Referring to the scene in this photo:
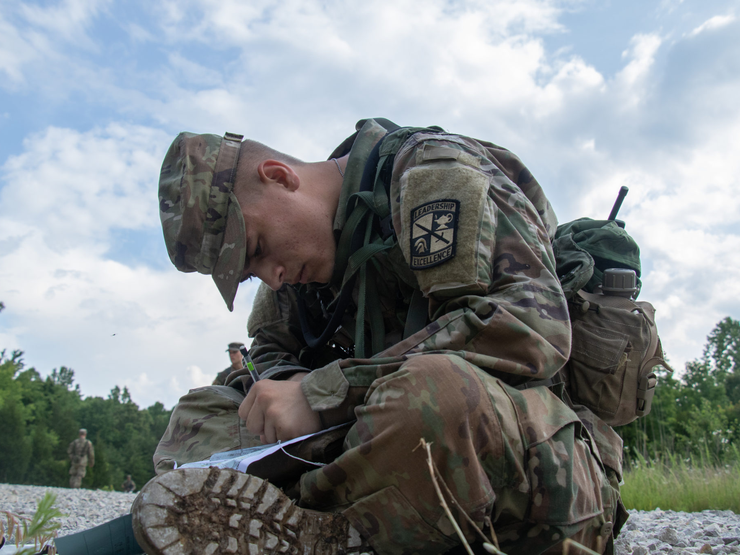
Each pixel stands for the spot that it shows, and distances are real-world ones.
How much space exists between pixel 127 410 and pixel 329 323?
6761cm

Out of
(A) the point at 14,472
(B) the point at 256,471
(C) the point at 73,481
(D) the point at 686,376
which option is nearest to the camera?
(B) the point at 256,471

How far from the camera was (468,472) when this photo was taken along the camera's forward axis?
5.06 ft

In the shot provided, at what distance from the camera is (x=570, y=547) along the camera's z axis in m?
1.77

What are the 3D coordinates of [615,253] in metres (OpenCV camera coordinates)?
(1.04, -0.10, 2.48)

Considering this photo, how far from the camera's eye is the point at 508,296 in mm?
1839

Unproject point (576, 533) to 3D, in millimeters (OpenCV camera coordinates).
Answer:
(620, 769, 1758)

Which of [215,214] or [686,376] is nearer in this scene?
[215,214]

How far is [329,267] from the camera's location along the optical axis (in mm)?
2620

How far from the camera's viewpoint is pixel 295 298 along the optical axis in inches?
118

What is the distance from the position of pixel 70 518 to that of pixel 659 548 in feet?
16.1

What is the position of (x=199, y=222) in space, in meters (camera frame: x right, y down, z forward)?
(-0.75, -0.24, 2.54)

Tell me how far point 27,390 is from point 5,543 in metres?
52.8

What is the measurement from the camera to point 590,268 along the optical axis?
229 centimetres

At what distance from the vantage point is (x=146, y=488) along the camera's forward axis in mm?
1369

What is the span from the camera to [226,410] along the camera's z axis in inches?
98.7

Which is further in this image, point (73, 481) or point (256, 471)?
point (73, 481)

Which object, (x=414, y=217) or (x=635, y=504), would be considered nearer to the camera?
(x=414, y=217)

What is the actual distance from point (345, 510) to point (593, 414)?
4.09ft

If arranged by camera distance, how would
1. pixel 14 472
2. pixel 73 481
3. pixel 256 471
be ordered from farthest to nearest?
pixel 14 472 → pixel 73 481 → pixel 256 471

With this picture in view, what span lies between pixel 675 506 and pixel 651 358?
4.36 metres

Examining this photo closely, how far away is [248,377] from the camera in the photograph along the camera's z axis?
8.78 ft

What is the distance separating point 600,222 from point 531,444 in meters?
1.30
